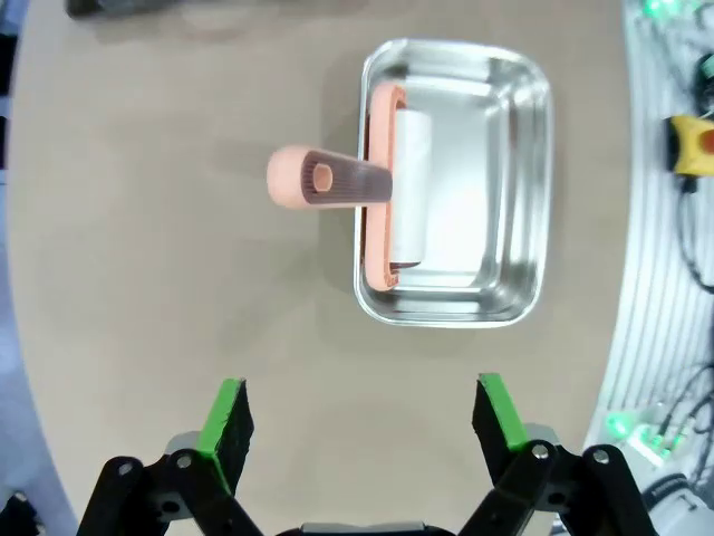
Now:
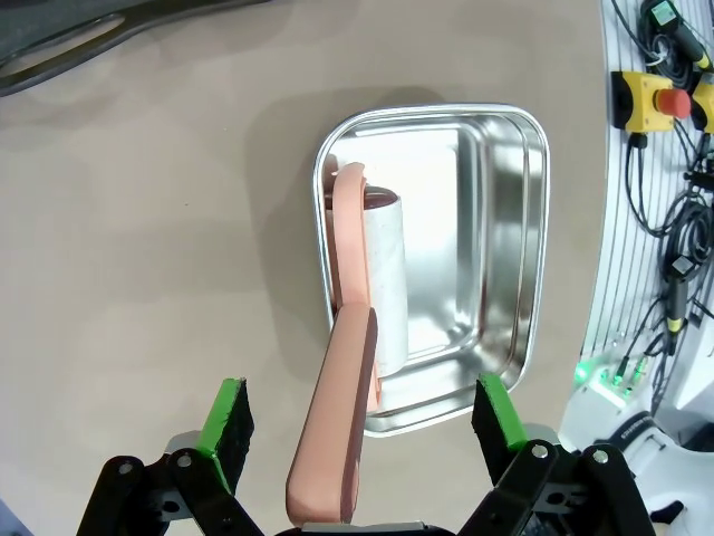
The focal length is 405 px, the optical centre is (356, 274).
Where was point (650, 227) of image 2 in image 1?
[705, 282]
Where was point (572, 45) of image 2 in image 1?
[595, 51]
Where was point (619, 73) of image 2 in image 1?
[670, 118]
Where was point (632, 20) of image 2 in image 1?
[688, 76]
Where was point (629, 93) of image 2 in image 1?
[677, 134]
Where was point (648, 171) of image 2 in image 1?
[702, 223]
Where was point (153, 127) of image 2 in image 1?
[265, 55]
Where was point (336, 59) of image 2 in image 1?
[399, 33]
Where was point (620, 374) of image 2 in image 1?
[661, 433]
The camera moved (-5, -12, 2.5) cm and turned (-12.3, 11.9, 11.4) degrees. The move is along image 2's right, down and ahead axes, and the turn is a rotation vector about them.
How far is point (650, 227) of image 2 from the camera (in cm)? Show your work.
Match in image 1: (705, 282)
Lens distortion: too large to triangulate
Depth by eye ≈ 53.1 cm
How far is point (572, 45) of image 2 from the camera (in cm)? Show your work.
Match in image 1: (595, 51)
Lens distortion: too large to triangulate
Depth by eye ≈ 23.2 cm
